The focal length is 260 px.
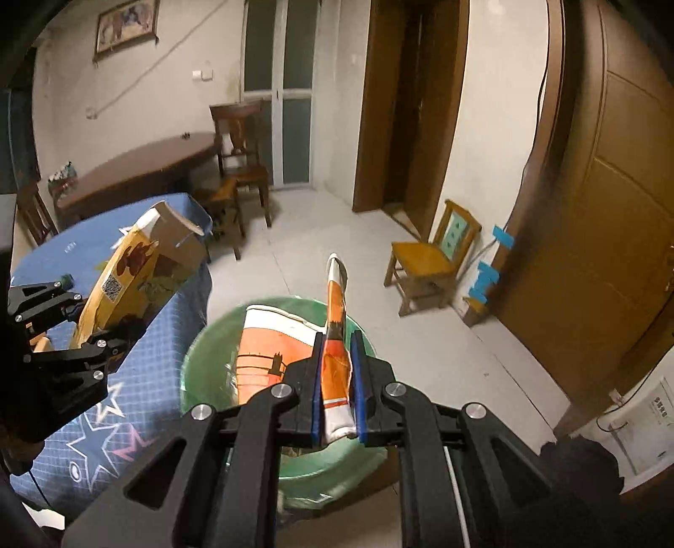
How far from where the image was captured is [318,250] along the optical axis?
1648mm

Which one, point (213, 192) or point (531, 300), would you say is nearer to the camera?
point (531, 300)

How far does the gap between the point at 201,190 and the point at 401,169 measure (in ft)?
5.220

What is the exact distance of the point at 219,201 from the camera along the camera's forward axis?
4.098ft

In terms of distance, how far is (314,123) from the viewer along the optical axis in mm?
2003

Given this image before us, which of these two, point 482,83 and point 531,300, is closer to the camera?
point 482,83

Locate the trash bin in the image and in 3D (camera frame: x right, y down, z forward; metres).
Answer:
[202,371], at (-0.174, 0.116, 0.278)

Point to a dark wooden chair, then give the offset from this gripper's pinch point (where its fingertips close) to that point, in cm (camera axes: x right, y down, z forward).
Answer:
[240, 169], offset (-78.0, -89.2, 164.7)

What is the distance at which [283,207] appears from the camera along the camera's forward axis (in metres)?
2.098

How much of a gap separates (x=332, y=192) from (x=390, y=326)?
163.5 cm

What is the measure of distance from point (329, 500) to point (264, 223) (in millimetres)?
1884

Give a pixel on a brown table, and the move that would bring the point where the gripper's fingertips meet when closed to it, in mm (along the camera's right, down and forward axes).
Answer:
(135, 173), offset (-899, -499, 660)

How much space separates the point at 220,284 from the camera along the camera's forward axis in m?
1.347

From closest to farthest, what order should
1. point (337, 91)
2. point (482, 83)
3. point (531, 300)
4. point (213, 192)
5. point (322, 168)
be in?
1. point (482, 83)
2. point (531, 300)
3. point (213, 192)
4. point (337, 91)
5. point (322, 168)

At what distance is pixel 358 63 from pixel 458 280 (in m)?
1.668

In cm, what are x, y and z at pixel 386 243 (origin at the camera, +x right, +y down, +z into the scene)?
(31.1, -24.4, 175.3)

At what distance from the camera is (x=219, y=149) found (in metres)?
1.206

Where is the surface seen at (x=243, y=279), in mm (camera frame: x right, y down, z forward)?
(-550, 2, 1388)

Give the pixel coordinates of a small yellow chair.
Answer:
(434, 257)

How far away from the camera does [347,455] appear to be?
0.644ft

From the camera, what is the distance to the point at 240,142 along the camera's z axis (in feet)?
5.565
